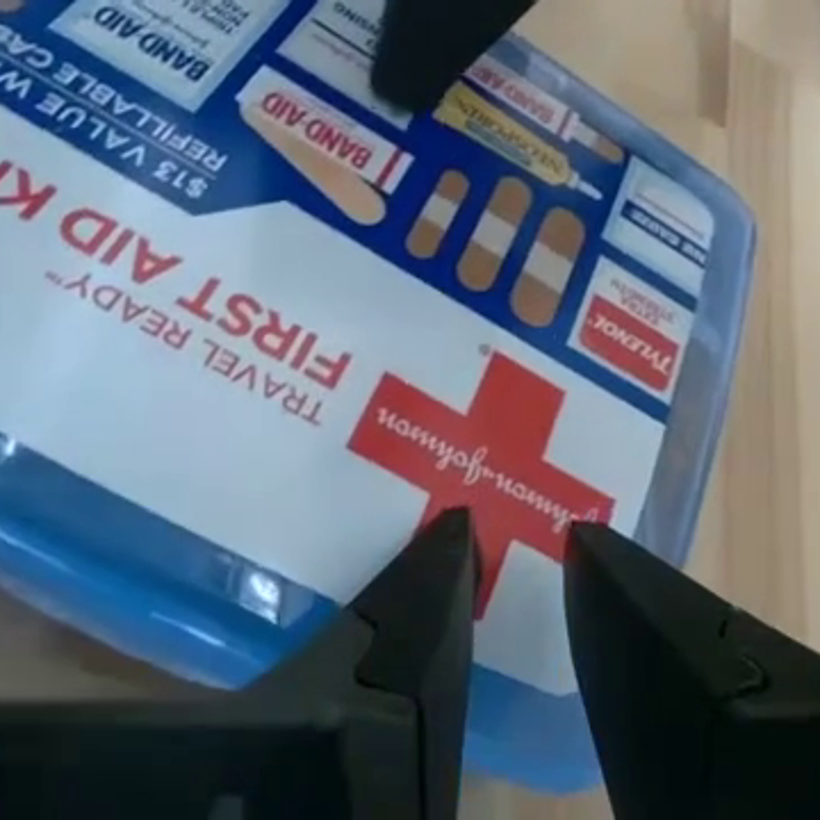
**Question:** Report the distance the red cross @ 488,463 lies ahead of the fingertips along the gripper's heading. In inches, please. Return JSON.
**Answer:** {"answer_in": 0.4}

